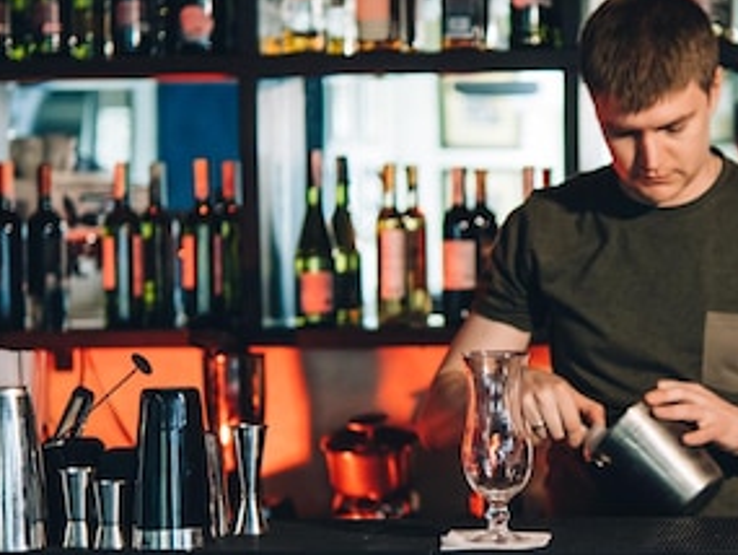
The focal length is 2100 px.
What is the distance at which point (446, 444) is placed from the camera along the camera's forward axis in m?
3.03

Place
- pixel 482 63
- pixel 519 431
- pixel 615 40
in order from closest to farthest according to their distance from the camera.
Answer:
pixel 519 431 < pixel 615 40 < pixel 482 63

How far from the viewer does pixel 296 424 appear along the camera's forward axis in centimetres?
423

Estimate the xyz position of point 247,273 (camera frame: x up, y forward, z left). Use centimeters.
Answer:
(1, 390, 22)

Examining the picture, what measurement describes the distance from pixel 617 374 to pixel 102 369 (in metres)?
1.50

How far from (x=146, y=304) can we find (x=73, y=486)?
171 cm

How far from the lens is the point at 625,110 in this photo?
9.24 feet

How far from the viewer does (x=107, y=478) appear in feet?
7.98

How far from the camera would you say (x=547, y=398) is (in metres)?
2.56

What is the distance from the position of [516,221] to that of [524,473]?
0.85 m

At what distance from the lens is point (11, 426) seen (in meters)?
2.41

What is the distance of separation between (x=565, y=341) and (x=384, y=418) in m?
1.07

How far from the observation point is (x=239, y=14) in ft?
12.7

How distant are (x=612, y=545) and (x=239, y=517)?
0.46 meters

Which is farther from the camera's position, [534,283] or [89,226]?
[89,226]

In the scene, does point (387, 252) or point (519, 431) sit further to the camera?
point (387, 252)

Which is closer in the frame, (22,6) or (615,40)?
(615,40)

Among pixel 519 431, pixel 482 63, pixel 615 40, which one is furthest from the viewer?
pixel 482 63

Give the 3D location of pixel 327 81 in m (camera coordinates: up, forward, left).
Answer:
(0.39, 4.18, 0.08)

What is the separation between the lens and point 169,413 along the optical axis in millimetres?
2381

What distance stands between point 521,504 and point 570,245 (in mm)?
985

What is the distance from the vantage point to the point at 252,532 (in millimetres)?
2473

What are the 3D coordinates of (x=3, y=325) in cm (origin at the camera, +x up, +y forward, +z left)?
(-9, 407, 69)
